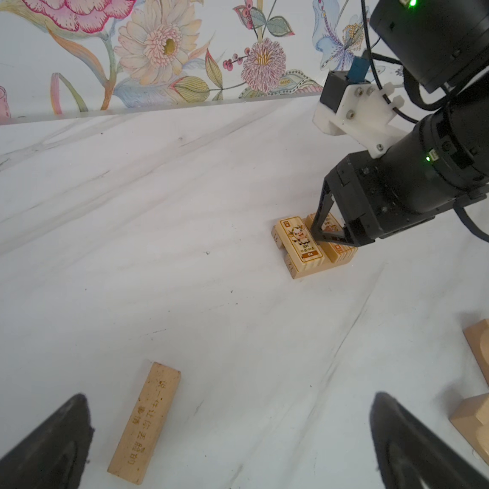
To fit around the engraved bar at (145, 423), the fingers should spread 26 millimetres.
